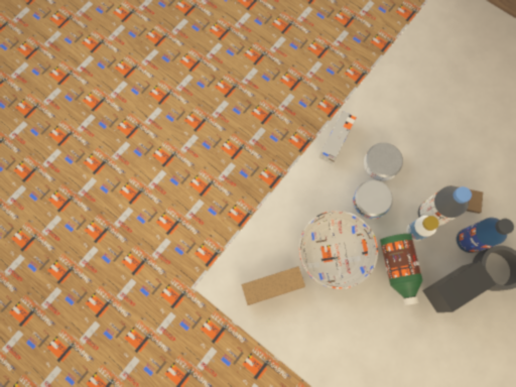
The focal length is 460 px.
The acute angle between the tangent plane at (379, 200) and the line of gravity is 90°.
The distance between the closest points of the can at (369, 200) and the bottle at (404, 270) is 0.051 m.
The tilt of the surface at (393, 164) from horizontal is 1°.
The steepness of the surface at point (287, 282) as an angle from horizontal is 0°.
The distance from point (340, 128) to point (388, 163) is 0.136 m.
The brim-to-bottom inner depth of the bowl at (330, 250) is 0.046 m.
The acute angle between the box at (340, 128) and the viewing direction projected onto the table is 27°.
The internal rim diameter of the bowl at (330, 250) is 0.162 m.
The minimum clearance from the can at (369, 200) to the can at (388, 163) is 0.011 m.
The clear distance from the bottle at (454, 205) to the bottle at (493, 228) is 0.038 m.
